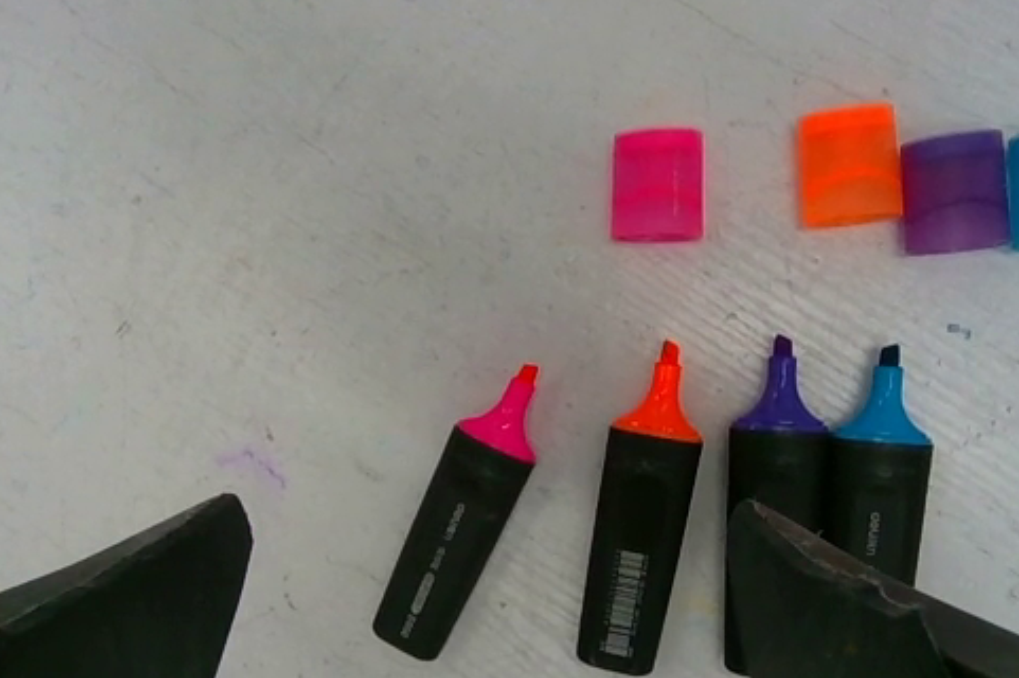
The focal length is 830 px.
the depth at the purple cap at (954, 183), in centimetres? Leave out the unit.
22

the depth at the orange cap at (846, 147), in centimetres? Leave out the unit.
23

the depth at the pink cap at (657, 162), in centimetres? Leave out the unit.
24

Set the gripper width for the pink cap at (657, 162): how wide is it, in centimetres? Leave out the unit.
3

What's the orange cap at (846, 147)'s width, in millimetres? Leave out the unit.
26

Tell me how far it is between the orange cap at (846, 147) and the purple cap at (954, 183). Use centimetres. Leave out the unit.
3

